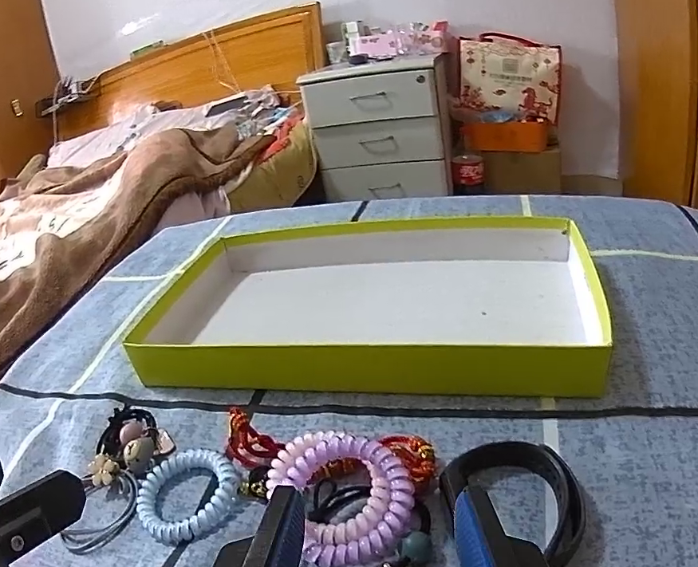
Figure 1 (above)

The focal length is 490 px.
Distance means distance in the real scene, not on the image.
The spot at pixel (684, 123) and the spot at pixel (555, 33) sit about 824 millimetres from each other.
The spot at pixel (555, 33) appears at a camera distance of 1488 millimetres.
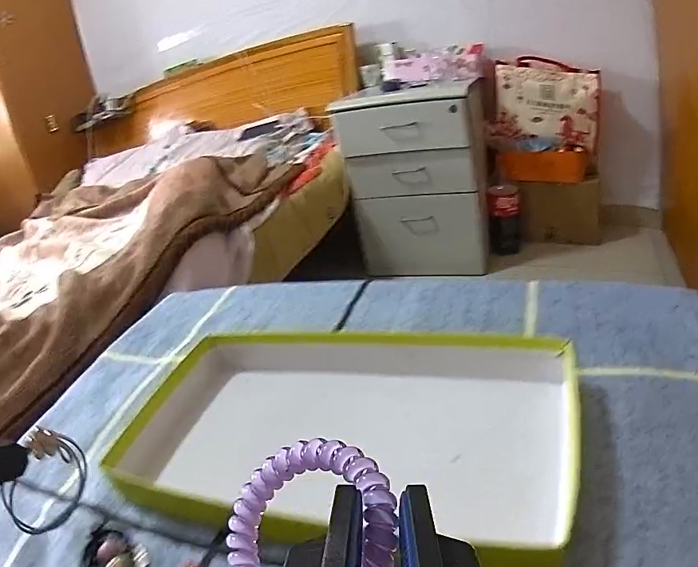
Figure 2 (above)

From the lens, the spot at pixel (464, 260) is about 1481 millimetres away.
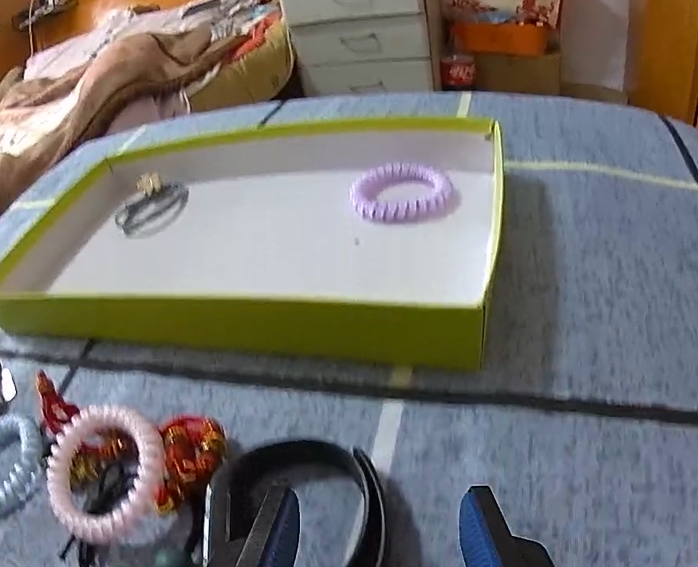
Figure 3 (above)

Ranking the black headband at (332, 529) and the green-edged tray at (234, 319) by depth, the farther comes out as the green-edged tray.
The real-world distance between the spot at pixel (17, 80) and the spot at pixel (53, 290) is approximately 2194 millimetres.
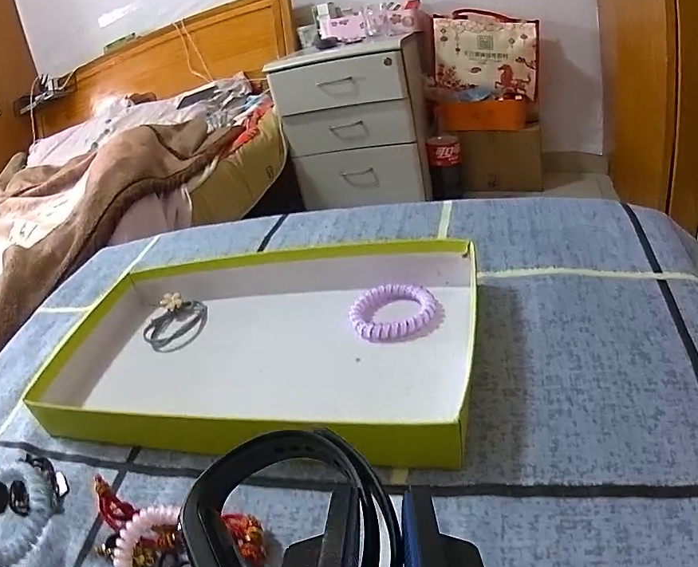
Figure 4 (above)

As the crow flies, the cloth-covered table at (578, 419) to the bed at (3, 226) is 1444 millimetres.
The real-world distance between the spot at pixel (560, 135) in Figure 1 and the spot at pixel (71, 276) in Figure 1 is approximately 1654 millimetres.
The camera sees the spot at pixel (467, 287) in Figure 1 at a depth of 322 millimetres.
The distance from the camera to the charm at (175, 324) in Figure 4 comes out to 355 millimetres.
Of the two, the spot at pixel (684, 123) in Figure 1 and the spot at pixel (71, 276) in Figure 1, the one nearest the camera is the spot at pixel (71, 276) in Figure 1.
